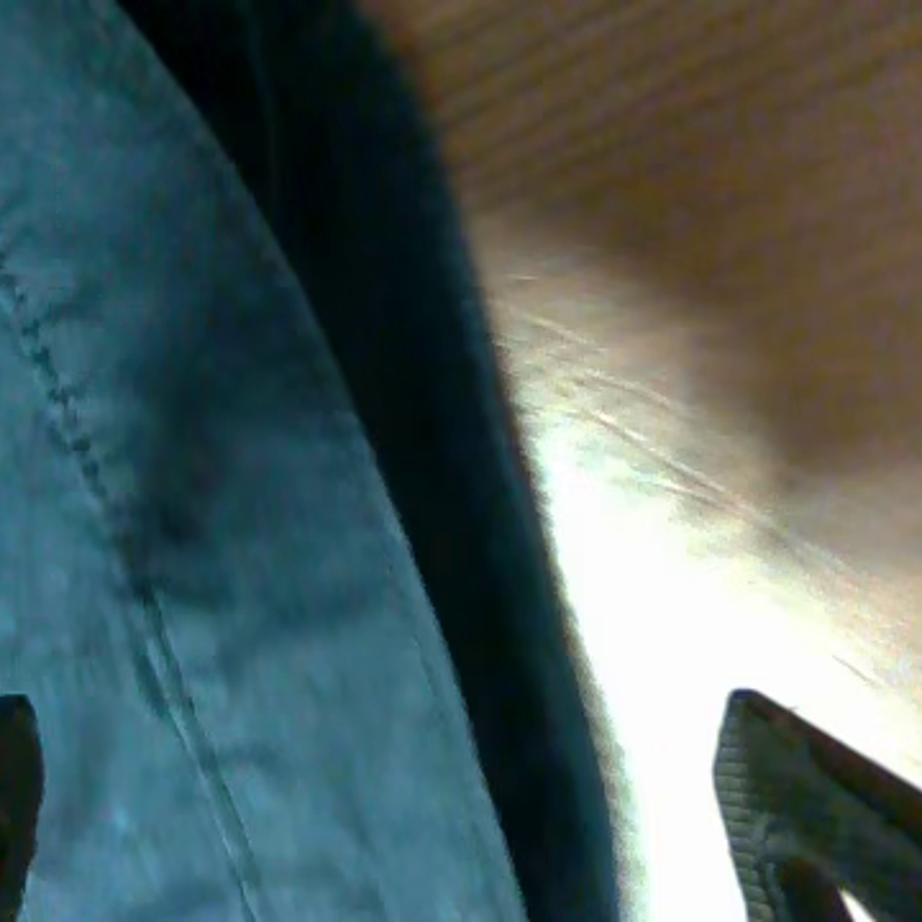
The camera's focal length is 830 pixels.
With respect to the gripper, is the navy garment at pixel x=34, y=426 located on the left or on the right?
left
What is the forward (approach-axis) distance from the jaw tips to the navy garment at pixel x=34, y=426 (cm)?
5.6
